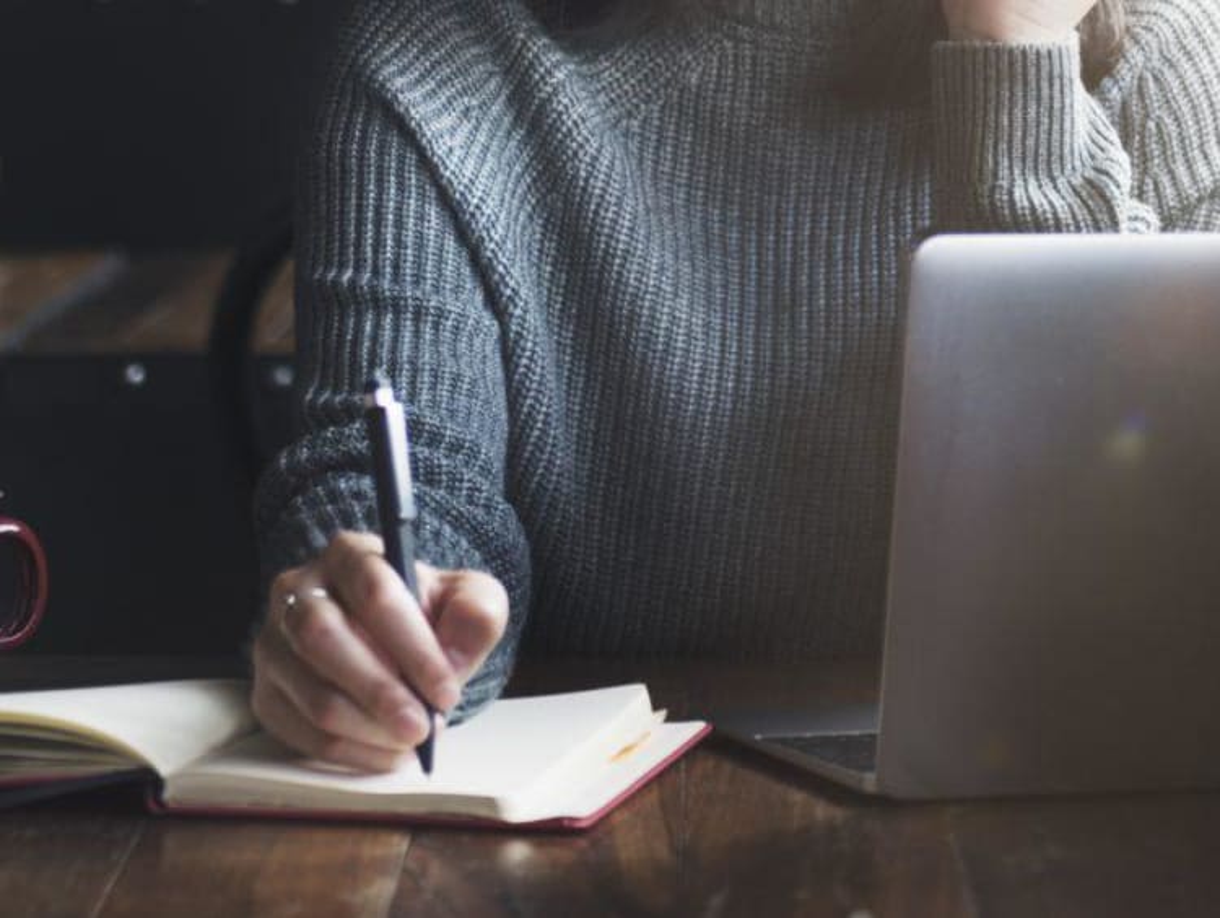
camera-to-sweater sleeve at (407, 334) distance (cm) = 126.0
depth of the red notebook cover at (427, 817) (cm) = 101.2
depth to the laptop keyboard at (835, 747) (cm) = 108.3
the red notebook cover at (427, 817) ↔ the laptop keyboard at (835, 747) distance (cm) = 16.3
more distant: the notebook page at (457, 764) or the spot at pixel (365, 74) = spot at pixel (365, 74)
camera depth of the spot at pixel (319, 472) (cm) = 119.6
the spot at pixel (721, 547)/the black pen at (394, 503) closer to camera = black pen at (394, 503)
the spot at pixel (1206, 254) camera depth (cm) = 95.3
